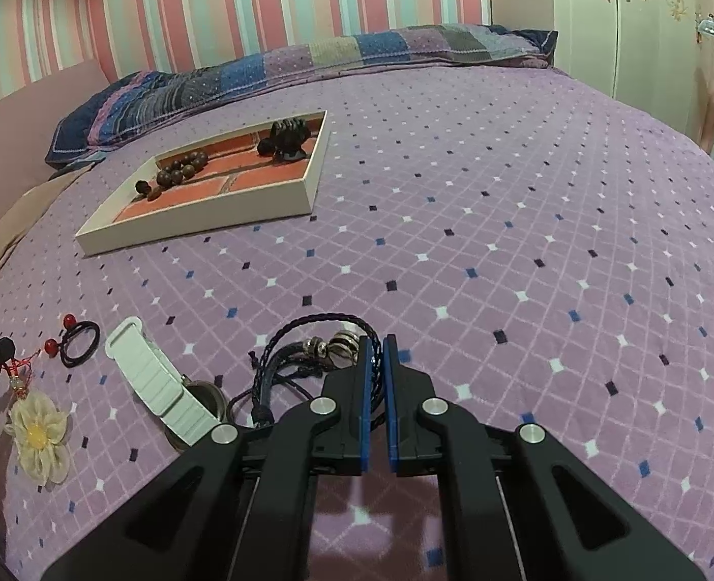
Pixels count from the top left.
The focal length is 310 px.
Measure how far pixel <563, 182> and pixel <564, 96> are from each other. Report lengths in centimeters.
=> About 51.5 centimeters, straight-line.
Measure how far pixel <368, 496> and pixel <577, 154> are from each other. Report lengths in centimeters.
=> About 43.3 centimeters, straight-line.
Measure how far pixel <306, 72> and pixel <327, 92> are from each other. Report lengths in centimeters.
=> About 29.3 centimeters, straight-line.
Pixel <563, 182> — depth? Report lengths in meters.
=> It's 0.264 meters away.
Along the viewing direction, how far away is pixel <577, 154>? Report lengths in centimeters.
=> Around 30.7 centimeters.
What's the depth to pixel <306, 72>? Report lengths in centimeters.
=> It's about 84.8 centimeters away.
